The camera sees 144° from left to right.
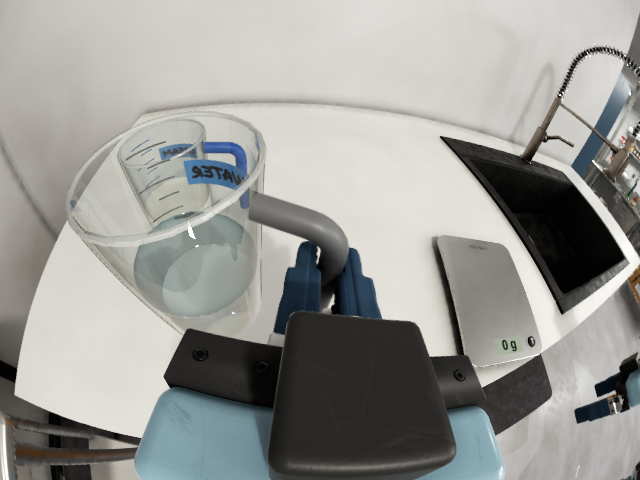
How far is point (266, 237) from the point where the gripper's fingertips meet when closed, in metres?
0.21

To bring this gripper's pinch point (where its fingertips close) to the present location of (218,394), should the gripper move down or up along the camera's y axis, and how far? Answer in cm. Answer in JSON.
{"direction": "down", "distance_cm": 2.4}

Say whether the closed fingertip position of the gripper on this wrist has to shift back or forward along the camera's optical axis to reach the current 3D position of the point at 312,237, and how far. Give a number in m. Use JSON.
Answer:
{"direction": "back", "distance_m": 0.048}

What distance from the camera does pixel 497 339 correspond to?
272 mm

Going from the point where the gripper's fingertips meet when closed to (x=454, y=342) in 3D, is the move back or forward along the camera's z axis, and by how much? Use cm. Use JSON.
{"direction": "forward", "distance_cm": 12.8}

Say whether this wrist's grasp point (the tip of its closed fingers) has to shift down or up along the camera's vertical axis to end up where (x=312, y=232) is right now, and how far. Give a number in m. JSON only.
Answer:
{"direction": "up", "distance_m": 0.018}

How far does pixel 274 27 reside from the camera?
1.658ft

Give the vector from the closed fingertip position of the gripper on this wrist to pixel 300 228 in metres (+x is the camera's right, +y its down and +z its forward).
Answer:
(-0.012, -0.019, -0.049)

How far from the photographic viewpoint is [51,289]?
231 mm

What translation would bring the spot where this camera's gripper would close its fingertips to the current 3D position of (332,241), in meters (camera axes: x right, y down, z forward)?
(0.002, -0.014, -0.047)

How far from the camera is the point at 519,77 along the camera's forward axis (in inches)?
25.30

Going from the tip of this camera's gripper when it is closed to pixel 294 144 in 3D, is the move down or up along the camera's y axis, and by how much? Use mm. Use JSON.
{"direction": "up", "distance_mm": 224}

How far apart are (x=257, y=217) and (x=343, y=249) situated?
0.04m

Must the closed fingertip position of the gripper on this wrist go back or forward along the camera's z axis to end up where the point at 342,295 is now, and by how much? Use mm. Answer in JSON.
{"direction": "back", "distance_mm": 45}

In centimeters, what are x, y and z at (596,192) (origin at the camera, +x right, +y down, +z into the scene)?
(618.5, -106.2, 318.7)

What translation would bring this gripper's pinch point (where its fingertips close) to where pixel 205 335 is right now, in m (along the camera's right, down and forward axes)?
(-0.038, 0.014, -0.091)

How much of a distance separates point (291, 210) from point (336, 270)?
3.9 centimetres

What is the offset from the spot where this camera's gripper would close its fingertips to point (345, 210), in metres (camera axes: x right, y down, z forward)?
(0.038, -0.063, 0.257)

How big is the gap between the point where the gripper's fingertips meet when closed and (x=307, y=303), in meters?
0.06
